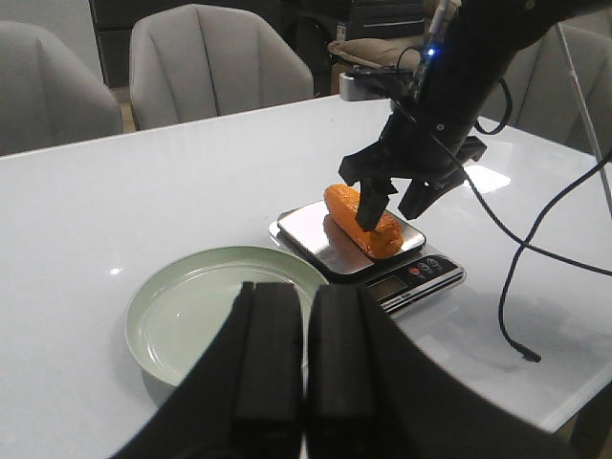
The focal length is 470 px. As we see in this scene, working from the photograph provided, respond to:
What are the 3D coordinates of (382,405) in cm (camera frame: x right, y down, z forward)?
(1.2, 3.1, 7.5)

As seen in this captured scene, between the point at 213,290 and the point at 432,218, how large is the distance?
0.32 m

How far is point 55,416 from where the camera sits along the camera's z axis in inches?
14.74

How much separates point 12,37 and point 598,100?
1267mm

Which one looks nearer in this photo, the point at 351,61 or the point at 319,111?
the point at 319,111

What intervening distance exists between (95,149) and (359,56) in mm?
1326

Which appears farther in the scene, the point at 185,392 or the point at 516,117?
the point at 516,117

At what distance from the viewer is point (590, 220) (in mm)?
658

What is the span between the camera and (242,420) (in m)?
0.07

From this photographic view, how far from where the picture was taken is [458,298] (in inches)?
20.07

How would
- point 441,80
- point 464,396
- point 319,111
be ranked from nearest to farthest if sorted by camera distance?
point 464,396 < point 441,80 < point 319,111

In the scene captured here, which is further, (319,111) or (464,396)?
(319,111)

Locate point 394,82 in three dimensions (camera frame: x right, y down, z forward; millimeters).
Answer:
(77, -110, 413)

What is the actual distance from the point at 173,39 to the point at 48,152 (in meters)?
0.50

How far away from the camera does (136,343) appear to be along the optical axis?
1.352 feet

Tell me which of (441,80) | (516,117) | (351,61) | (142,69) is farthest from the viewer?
(351,61)

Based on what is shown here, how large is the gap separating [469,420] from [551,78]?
49.39 inches

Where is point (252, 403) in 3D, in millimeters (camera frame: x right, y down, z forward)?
(-8, 30, 73)

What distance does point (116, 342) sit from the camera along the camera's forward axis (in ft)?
1.44

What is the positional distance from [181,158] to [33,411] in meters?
0.49

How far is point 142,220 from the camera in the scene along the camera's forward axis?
2.058 ft

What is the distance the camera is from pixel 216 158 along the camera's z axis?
2.634 ft

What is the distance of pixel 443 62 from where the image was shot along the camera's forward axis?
14.16 inches
